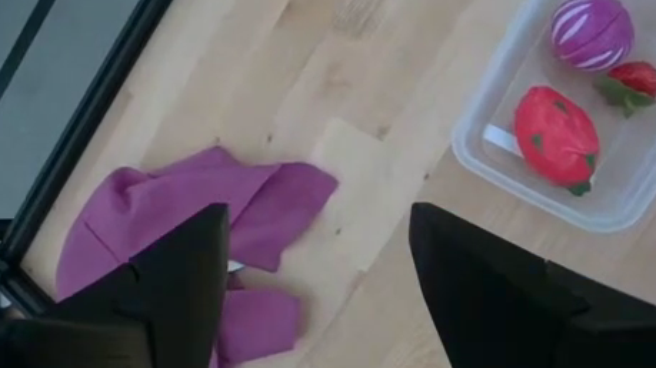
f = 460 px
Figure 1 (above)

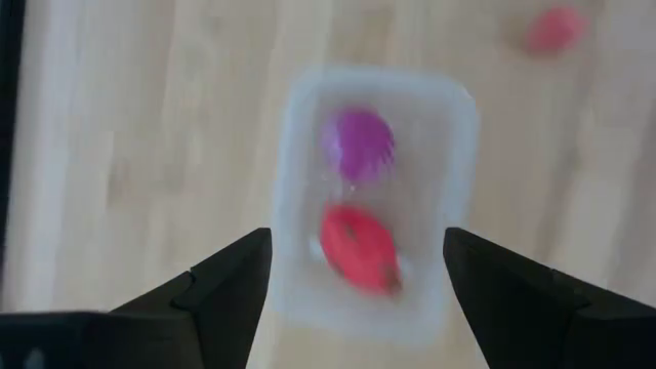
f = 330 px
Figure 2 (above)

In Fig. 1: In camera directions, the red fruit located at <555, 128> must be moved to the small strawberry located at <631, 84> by 0.057 meters right, 0.029 meters up and 0.008 meters forward.
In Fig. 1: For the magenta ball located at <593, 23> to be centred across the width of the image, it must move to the left.
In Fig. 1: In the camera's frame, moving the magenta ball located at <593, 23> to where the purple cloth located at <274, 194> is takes 0.213 meters left, 0.122 meters down and 0.085 meters forward.
